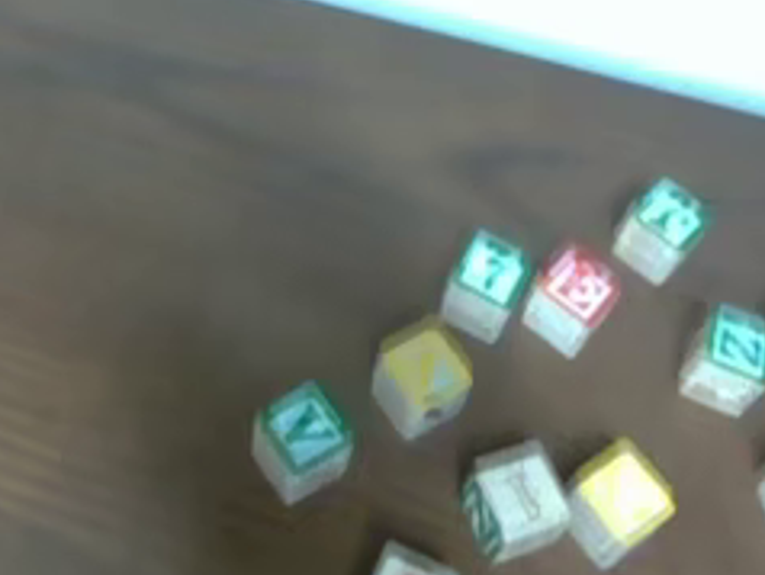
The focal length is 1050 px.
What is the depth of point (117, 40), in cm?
59.3
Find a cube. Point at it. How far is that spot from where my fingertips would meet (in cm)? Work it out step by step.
Where the fingertips would meet: at (264, 556), depth ≈ 9.5 cm
Cube: at (621, 496), depth ≈ 41.8 cm
Forward = object depth - fingertip depth = 41.8 - 9.5 = 32.3 cm
Right of the fingertips ≈ 14.0 cm
Down from the fingertips ≈ 9.0 cm
Total distance = sqrt(forward^2 + right^2 + down^2) = sqrt(32.3^2 + 14.0^2 + 9.0^2) = 36.3 cm
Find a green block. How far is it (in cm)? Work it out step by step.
Position in the image: (306, 425)
Opposite edges: (285, 395), (326, 460)
Size in pixels = sqrt((326 - 285)^2 + (460 - 395)^2) = 77 px
Actual size ≈ 3.1 cm
Depth = focal length * actual size / size in pixels = 1050 * 3.1 / 77 = 42.3 cm
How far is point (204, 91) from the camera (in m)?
0.574
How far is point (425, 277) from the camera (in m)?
0.511
